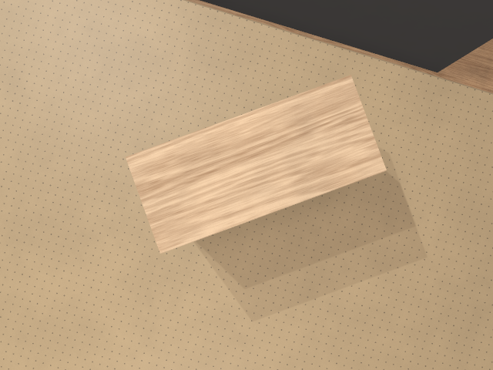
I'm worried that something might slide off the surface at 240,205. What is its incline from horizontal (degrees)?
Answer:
0
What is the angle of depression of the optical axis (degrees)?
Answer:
89
